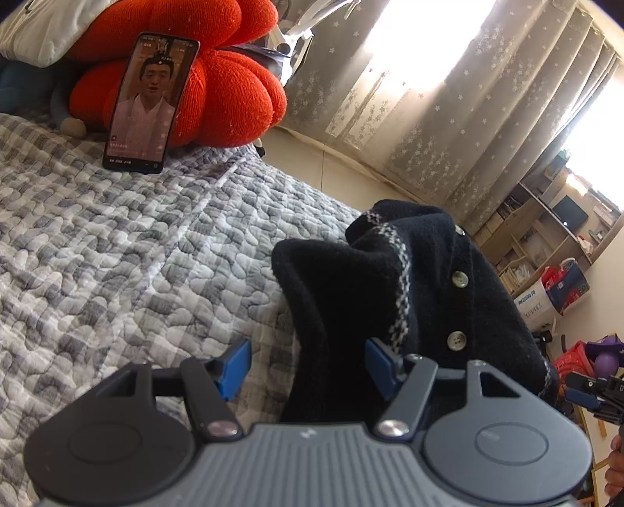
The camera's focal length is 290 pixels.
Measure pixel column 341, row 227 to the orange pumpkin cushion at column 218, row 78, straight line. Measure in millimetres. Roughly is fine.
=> The direct distance between pixel column 341, row 227 and the orange pumpkin cushion at column 218, row 78 works out to 255 mm.
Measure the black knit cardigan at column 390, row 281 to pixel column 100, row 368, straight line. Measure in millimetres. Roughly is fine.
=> The direct distance between the black knit cardigan at column 390, row 281 and pixel column 100, row 368 works out to 172 mm.
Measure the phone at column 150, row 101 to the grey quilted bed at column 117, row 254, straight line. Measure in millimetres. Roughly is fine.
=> The direct distance between the phone at column 150, row 101 and the grey quilted bed at column 117, row 254 works out to 177 mm.
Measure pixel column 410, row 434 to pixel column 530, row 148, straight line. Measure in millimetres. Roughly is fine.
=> The direct distance between pixel column 410, row 434 and pixel column 530, row 148 works out to 2541 mm.
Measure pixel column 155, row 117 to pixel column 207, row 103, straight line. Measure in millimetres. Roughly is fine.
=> The direct distance between pixel column 155, row 117 and pixel column 207, row 103 works out to 72 mm.
